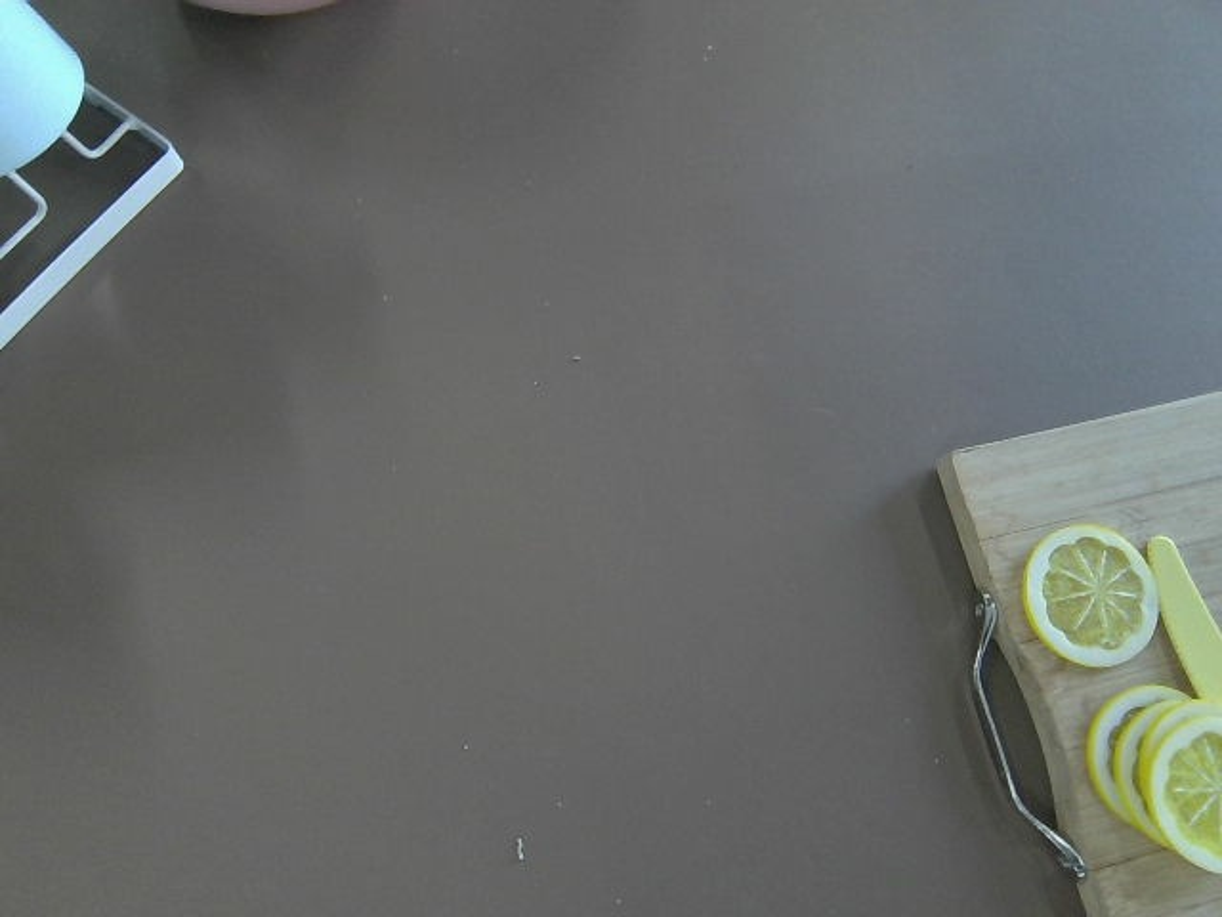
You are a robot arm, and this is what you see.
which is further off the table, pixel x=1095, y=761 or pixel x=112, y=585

Pixel x=1095, y=761.

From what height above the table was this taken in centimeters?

37.7 centimeters.

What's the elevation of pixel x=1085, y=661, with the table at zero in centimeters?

2.3 centimeters.

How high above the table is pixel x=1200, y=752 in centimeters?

4.0 centimeters.

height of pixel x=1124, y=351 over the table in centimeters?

0.0 centimeters.

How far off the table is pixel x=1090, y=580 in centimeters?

2.2 centimeters.

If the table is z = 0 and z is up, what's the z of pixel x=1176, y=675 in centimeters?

2.0 centimeters.

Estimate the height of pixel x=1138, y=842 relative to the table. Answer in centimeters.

1.7 centimeters.

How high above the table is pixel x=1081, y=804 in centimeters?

1.7 centimeters.

